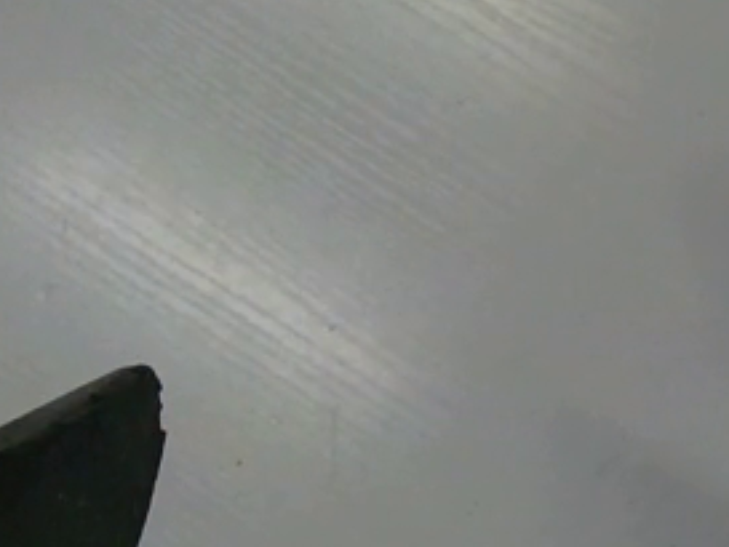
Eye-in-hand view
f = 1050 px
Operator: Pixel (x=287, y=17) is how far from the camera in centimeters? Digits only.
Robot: 30.9
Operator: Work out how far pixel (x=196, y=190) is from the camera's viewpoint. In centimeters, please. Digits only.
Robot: 32.3
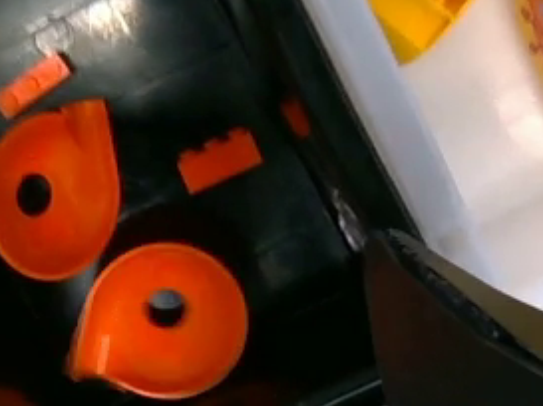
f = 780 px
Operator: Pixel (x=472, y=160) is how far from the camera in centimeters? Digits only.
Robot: 25.0
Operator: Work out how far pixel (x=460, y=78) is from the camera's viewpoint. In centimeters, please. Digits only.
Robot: 24.3
